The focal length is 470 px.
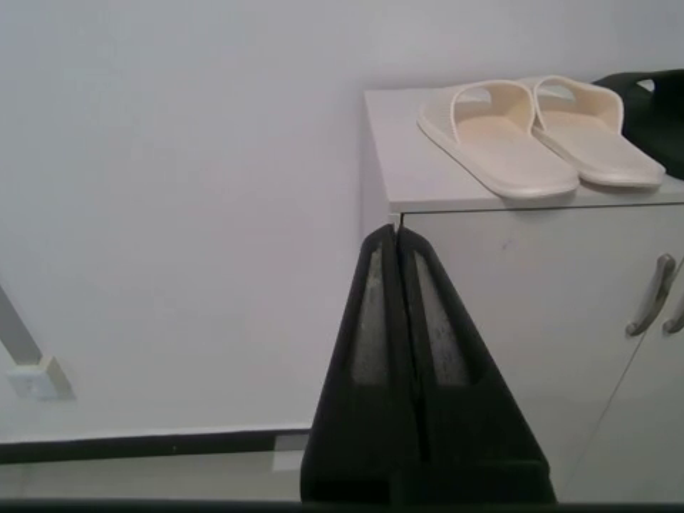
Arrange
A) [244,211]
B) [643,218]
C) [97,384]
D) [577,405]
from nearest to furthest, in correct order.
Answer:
1. [643,218]
2. [577,405]
3. [244,211]
4. [97,384]

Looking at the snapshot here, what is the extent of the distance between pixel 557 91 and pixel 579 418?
12.77 inches

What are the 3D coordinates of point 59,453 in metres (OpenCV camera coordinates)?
(-0.518, 0.362, 0.850)

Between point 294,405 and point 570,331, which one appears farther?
point 294,405

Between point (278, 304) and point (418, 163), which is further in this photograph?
point (278, 304)

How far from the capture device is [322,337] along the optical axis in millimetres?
718

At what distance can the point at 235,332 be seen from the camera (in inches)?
27.82

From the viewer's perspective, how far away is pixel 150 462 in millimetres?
860

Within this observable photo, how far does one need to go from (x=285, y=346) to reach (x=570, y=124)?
20.39 inches

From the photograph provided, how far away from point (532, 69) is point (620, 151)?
234 mm

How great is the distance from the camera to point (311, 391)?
2.590ft

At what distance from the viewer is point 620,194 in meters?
0.308

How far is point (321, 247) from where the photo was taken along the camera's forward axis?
62.3cm

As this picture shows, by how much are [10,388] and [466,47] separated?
83.8 centimetres

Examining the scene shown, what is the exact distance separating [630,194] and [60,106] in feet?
1.808

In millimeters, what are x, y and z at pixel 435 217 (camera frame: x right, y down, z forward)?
(61, -26, 303)

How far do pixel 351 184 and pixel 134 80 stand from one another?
0.859ft

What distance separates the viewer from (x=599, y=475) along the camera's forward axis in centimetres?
54.2

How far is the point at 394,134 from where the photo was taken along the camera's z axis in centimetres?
38.8

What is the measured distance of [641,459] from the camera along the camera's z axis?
52.2 cm

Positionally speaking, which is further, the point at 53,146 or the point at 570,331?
the point at 53,146

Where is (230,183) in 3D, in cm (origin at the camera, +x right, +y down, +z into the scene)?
(-13.6, -8.9, 56.7)

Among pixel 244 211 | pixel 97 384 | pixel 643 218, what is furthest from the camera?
pixel 97 384
